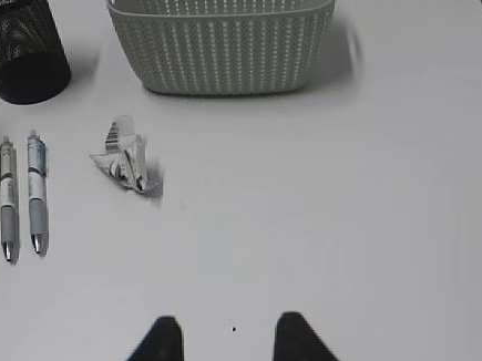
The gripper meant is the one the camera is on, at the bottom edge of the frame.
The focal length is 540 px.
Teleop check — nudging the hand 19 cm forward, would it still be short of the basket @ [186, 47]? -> yes
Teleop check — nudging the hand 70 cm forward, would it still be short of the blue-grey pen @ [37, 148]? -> no
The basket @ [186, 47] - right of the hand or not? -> no
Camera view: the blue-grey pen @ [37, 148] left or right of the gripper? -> To grasp the blue-grey pen @ [37, 148], the jaws have to slide left.
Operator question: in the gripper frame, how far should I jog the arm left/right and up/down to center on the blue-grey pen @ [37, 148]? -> Aligning the claw with the blue-grey pen @ [37, 148] in the gripper's frame takes 16.4 cm left and 5.0 cm down.
